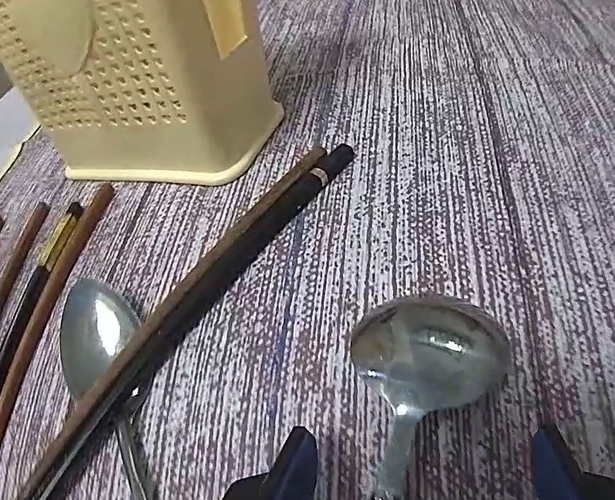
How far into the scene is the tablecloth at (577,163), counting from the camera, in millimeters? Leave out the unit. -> 180
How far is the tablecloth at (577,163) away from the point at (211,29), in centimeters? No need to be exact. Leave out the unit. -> 16
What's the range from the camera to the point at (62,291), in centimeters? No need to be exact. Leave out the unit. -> 20
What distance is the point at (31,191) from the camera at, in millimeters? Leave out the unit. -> 268
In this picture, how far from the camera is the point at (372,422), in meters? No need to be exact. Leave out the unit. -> 0.13
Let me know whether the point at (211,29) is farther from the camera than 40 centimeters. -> nope
